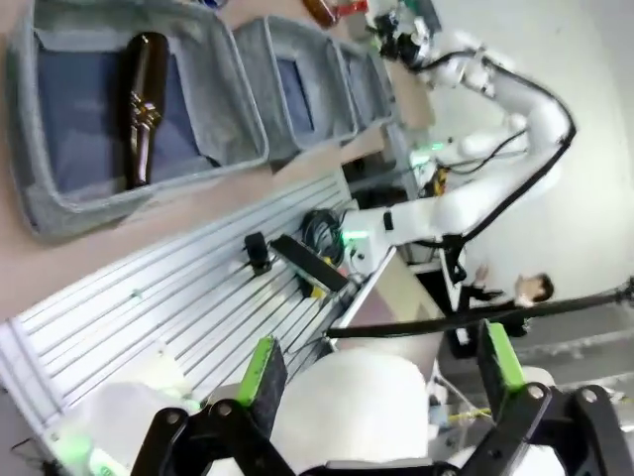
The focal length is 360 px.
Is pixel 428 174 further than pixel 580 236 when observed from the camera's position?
No

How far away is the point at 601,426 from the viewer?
0.213 ft

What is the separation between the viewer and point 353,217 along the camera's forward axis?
3.373 ft

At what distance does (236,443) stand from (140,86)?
34.6cm

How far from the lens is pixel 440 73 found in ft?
3.266

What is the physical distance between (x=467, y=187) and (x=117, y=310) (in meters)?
0.803

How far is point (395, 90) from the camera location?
1.820m

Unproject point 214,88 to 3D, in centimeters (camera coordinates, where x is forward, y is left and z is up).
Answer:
(43.6, 13.8, 20.6)

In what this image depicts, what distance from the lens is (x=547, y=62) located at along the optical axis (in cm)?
251.1

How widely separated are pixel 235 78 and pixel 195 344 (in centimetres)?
41.1

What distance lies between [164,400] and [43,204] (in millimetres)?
319

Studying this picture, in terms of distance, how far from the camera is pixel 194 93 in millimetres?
431

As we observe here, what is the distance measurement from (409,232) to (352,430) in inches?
29.72

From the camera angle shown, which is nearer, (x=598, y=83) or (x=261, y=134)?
(x=261, y=134)

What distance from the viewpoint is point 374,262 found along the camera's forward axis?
3.379ft

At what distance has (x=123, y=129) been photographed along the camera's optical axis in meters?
0.320

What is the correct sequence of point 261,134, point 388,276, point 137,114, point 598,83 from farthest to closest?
point 598,83 > point 388,276 > point 261,134 > point 137,114

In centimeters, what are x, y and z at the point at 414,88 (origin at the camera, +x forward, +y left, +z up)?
(226.1, -66.8, 106.5)

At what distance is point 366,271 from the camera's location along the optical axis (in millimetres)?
1045

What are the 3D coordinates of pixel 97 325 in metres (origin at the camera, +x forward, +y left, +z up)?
(0.413, 0.297, -0.111)

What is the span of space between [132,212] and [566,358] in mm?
3592

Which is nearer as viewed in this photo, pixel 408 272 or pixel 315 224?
pixel 315 224

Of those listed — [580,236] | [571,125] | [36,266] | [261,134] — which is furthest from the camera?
[580,236]
